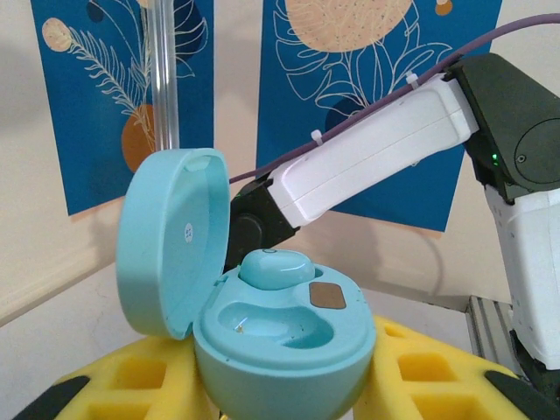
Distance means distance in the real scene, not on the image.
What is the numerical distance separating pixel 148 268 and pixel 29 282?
2.218 ft

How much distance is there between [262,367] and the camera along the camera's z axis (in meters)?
0.066

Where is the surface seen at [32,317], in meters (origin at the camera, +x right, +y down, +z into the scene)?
(-0.410, 0.180, 0.562)

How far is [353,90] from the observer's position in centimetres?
66.9

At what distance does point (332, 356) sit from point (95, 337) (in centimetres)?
57.6

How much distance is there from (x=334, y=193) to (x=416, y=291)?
0.532 metres

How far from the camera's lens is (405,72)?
24.71 inches

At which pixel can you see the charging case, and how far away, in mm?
(290,349), 68 mm

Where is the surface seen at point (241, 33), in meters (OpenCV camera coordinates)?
(-0.083, -0.365, 0.715)

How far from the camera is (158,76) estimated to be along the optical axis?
2.558 feet

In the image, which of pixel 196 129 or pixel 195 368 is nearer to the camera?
pixel 195 368

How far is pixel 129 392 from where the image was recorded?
0.212 ft

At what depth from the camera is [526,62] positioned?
564 millimetres

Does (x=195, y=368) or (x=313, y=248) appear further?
(x=313, y=248)

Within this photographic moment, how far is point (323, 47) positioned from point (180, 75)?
0.340 meters

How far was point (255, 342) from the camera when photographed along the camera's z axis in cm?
7.0

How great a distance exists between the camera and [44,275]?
0.614 metres

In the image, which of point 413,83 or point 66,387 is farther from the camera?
point 413,83
